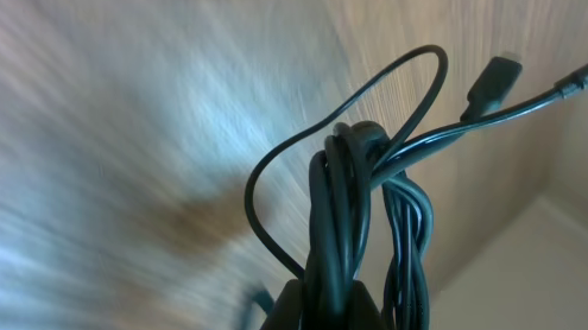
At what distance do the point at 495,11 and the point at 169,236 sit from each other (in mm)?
331

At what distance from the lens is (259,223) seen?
31.9 centimetres

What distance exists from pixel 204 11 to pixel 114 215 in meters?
0.13

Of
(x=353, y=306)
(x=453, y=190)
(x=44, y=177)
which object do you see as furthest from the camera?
(x=453, y=190)

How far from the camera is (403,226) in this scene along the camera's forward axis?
106mm

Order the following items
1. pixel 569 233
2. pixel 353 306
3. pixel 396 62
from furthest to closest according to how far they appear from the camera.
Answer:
pixel 569 233 → pixel 396 62 → pixel 353 306

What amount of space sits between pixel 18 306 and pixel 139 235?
0.07 metres

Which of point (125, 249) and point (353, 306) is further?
point (125, 249)

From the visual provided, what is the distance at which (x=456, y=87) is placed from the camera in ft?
1.22

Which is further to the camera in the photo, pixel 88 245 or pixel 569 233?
pixel 569 233

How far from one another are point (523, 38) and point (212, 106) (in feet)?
1.14

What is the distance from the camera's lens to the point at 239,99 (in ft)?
0.77

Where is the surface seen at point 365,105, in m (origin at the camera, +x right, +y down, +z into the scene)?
(0.058, -0.048, 0.306)

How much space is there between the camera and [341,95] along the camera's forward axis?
28.4cm

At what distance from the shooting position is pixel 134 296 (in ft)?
0.95

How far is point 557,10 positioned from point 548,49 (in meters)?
0.06

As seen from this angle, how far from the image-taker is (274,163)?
28.7 centimetres

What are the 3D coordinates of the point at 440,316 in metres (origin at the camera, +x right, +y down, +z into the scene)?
(0.342, 0.355, 0.873)

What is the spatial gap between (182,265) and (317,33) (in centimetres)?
19.5

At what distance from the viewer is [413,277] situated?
10.6 cm

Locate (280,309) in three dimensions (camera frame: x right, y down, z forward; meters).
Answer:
(-0.002, 0.028, 0.076)

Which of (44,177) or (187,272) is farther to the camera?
(187,272)

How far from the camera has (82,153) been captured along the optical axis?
0.20 meters
